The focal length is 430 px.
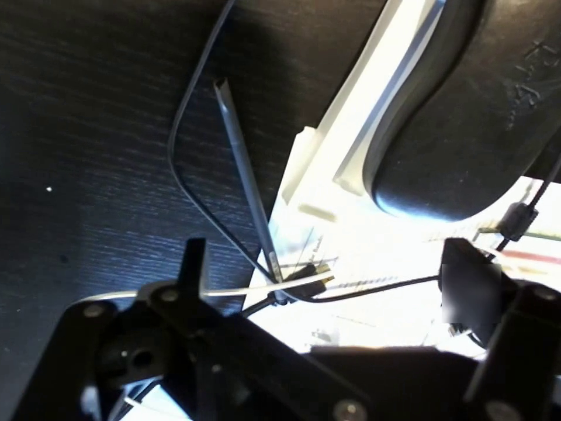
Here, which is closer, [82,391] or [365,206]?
[82,391]

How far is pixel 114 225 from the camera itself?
0.894 feet

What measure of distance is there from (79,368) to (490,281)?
0.12m

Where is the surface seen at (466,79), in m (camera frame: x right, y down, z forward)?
(0.082, -0.058, 0.198)

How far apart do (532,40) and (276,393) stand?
0.626ft

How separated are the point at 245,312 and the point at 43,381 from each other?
0.774 ft

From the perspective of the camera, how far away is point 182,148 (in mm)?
254

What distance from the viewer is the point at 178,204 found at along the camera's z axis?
0.27 meters

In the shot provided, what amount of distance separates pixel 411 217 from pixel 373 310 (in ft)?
0.38

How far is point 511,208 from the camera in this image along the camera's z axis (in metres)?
0.30

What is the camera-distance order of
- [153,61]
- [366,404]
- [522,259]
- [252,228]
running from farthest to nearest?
[522,259] > [252,228] > [153,61] > [366,404]

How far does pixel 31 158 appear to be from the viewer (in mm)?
243

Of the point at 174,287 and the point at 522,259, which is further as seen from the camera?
the point at 522,259

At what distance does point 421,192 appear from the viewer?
22.8cm

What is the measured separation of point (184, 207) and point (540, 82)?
19.9 cm

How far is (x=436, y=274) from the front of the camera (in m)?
0.32

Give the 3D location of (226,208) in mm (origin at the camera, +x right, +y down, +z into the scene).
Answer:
(-36, -1, 278)

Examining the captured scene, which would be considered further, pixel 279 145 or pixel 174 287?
pixel 279 145

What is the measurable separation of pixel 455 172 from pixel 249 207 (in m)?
0.12

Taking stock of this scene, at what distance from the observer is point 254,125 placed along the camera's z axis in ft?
0.83

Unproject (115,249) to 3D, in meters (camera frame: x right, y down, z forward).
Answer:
(-0.112, 0.026, 0.282)

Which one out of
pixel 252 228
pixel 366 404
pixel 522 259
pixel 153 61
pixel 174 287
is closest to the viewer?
pixel 366 404

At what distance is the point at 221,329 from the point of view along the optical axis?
3.63 inches
